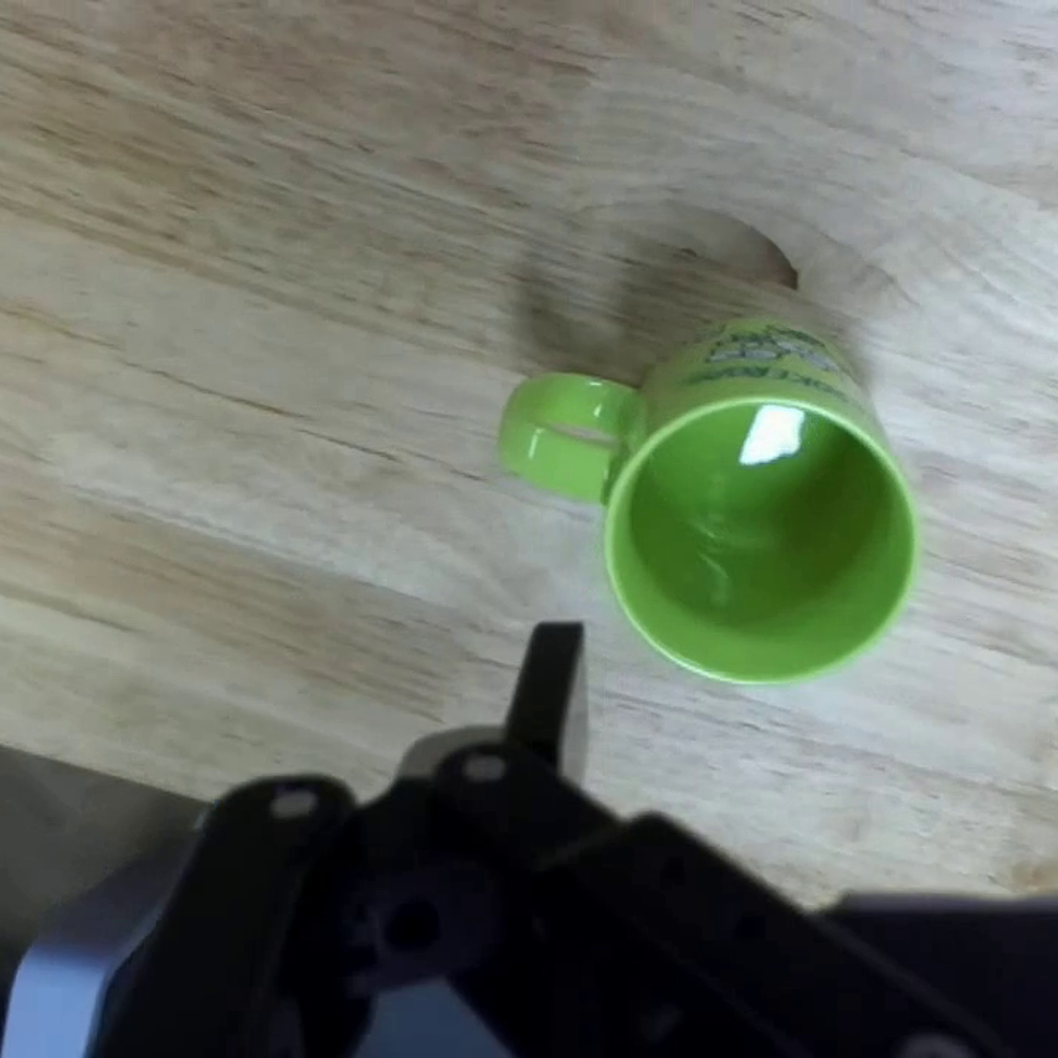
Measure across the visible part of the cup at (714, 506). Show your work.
True size ≈ 8.1 cm
Opposite edges: (606, 559), (879, 426)
Apparent size = √((879 - 606)² + (559 - 426)²) = 304 px
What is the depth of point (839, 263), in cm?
35.0
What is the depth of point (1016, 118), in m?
0.332
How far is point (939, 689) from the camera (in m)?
0.413
